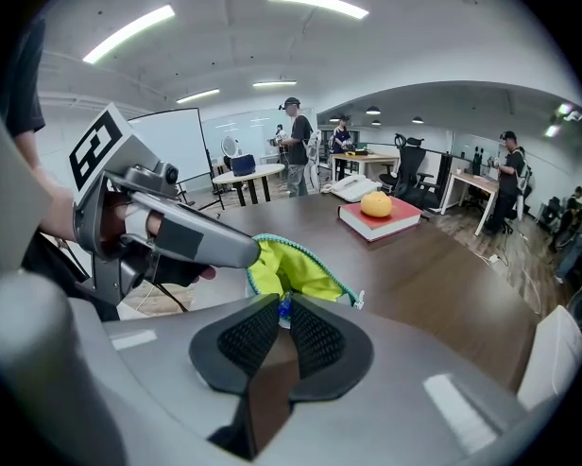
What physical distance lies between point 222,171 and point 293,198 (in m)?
4.127

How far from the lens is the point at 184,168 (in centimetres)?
148.6

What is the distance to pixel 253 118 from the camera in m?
3.699

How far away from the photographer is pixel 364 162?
2.053m

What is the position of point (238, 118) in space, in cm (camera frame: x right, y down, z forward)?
(-165.0, -362.5, 357.8)

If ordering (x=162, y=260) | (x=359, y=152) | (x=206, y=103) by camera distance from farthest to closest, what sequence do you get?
1. (x=206, y=103)
2. (x=359, y=152)
3. (x=162, y=260)

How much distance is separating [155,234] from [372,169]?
3.426m

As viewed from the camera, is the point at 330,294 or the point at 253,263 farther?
the point at 330,294

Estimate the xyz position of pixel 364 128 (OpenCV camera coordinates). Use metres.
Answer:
(2.861, -4.010, 4.363)

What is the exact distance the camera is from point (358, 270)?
1.019ft

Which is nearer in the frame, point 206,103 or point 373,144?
point 373,144

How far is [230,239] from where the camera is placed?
100 millimetres

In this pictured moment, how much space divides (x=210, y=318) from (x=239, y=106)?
5.487 meters

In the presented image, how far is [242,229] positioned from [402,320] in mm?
530

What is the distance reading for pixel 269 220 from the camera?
552 millimetres

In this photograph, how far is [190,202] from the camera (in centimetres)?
345.3

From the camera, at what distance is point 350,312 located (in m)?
0.074
